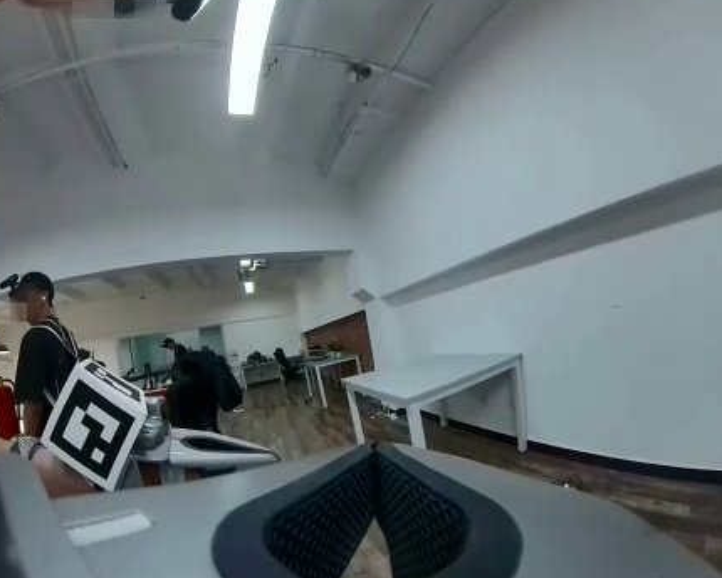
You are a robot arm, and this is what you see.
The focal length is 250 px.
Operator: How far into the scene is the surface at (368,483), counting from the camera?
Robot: Close to 9 cm.
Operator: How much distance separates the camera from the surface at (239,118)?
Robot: Around 220 cm.
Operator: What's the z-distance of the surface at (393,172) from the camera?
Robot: Approximately 253 cm.
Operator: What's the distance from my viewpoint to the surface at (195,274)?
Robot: The depth is 562 cm.
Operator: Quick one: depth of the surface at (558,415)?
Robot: Roughly 125 cm.
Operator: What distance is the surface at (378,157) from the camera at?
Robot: The camera is 275 cm from the surface at (378,157).
